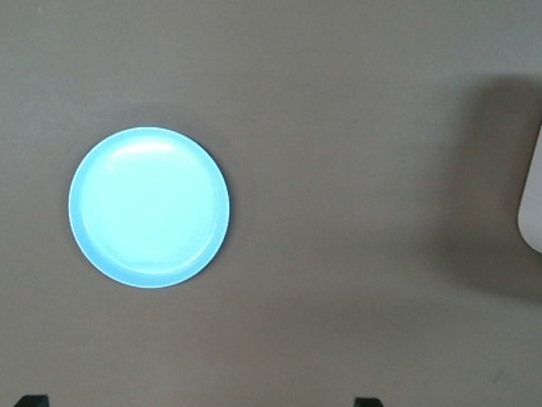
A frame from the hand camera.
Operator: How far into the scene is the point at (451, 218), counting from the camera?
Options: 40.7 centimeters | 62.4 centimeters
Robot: 62.4 centimeters
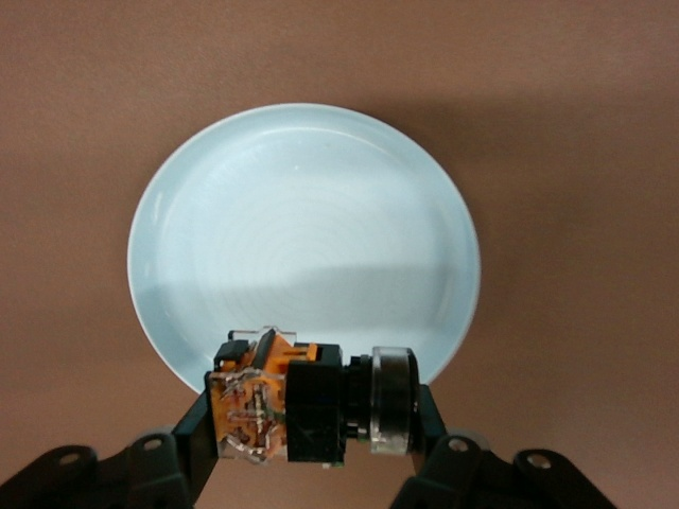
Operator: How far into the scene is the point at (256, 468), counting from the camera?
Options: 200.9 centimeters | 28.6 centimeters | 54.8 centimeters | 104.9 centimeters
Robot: 28.6 centimeters
